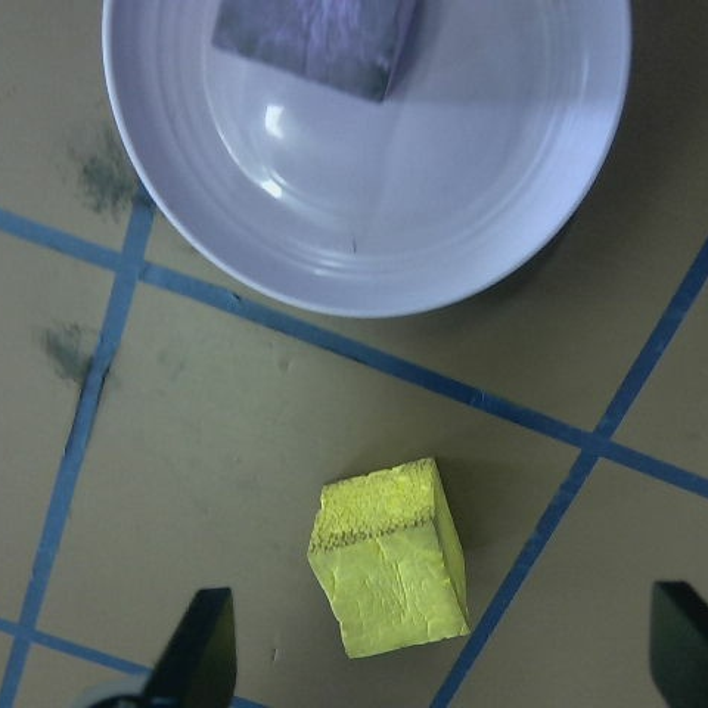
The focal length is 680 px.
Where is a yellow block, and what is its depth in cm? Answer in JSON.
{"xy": [385, 552], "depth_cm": 29.6}
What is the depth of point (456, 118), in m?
0.285
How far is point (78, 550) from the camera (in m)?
0.371
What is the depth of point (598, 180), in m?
0.296
